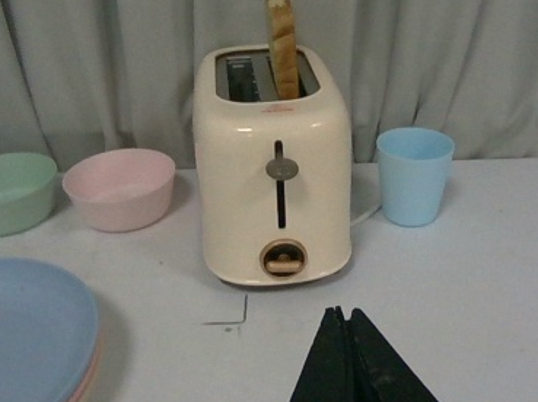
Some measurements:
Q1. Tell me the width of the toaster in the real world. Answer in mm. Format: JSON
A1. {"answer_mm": 124}

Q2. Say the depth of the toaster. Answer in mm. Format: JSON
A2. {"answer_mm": 446}

